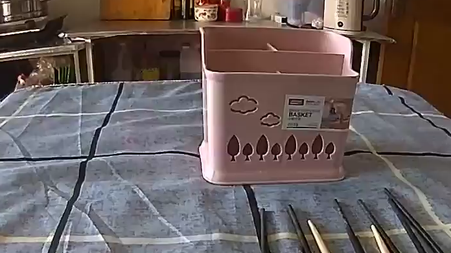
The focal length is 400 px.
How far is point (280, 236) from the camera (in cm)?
30.8
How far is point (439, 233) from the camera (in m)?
0.31
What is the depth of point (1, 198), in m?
0.35
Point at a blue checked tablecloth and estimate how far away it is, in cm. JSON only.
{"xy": [20, 250], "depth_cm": 28.6}
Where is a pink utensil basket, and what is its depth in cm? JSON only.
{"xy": [277, 111], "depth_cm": 35.8}
